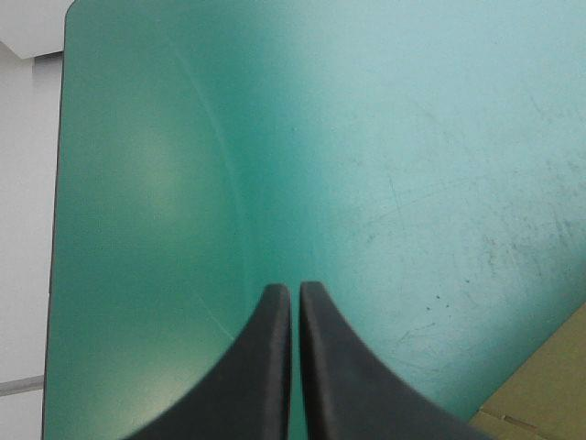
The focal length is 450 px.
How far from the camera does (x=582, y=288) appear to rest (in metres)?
0.386

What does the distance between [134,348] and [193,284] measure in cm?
7.7

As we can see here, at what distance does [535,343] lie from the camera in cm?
37.7

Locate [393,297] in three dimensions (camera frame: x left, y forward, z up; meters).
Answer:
(-0.092, 0.401, -0.088)

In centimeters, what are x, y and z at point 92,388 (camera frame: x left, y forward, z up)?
(17.7, 41.0, -17.1)

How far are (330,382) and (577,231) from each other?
409 millimetres

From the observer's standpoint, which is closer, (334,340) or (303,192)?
(334,340)

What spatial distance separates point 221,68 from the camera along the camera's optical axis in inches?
19.83

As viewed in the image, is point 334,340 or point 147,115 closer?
point 334,340

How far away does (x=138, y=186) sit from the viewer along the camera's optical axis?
1.540 ft

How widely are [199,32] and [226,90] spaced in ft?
0.284

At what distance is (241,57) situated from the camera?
0.505 meters

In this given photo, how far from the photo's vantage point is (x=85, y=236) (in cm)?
45.9

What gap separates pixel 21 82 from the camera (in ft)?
2.039

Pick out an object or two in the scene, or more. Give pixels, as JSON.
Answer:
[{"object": "box", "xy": [549, 395]}]

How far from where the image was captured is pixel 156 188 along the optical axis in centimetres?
46.6

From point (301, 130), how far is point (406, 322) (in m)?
0.210
